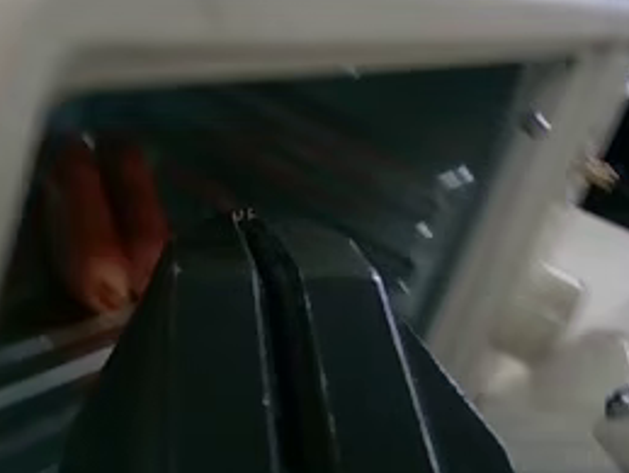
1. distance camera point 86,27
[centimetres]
8
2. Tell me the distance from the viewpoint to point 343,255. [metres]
0.09
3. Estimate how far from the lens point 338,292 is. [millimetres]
78
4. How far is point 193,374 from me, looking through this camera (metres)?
0.07
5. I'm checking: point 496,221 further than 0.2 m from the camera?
Yes
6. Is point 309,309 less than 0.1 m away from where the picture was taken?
Yes
